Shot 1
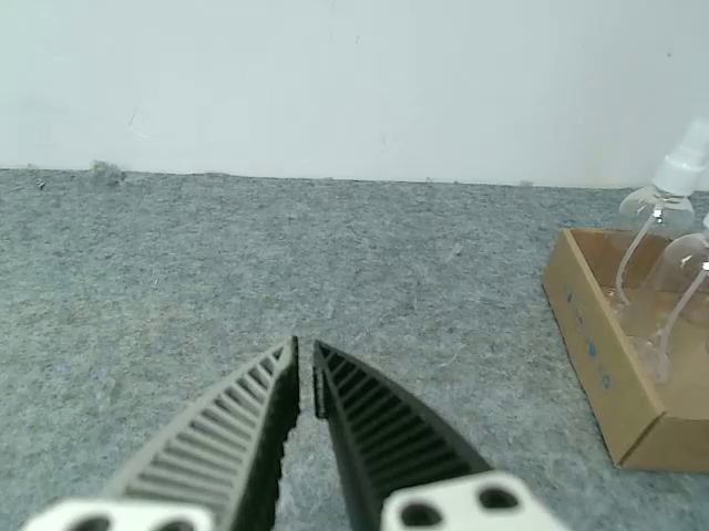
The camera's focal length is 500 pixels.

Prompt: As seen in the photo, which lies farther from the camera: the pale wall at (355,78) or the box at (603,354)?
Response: The pale wall.

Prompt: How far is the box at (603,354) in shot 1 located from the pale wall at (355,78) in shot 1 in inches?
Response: 12.7 inches.

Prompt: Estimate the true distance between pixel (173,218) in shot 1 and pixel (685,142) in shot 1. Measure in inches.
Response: 15.6 inches.

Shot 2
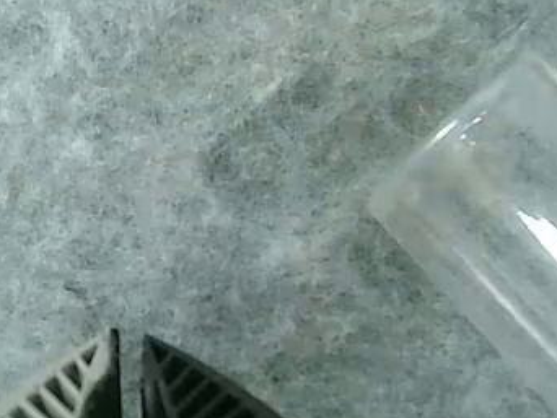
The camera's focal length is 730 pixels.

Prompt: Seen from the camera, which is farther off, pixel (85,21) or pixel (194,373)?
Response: Pixel (85,21).

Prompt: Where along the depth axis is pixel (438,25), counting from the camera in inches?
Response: 6.5 inches.

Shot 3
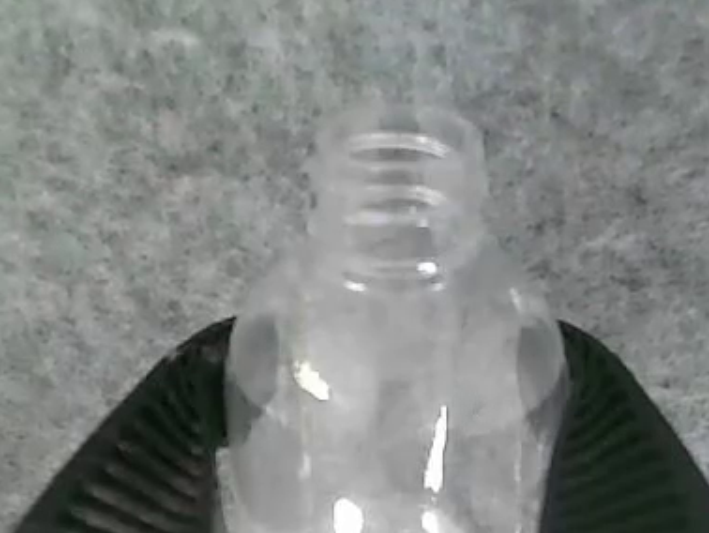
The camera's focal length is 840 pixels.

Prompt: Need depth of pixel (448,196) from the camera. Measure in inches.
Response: 4.6 inches.

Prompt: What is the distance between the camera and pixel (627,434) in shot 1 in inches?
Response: 10.7 inches.

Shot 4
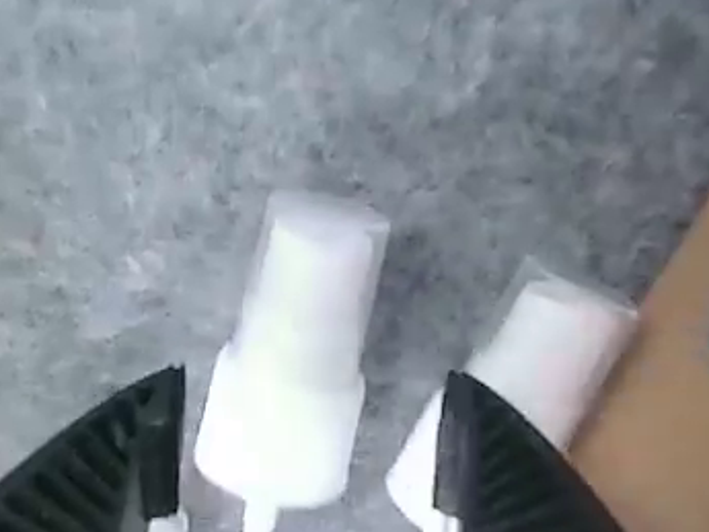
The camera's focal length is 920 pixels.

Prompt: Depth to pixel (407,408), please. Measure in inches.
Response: 5.9 inches.

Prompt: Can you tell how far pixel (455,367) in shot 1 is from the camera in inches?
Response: 13.2 inches.

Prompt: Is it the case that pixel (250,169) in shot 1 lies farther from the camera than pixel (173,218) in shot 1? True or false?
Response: True.

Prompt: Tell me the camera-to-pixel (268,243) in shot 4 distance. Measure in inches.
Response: 5.2 inches.

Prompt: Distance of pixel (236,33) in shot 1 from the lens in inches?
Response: 17.5 inches.

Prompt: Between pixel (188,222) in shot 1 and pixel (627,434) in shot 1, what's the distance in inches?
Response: 14.7 inches.

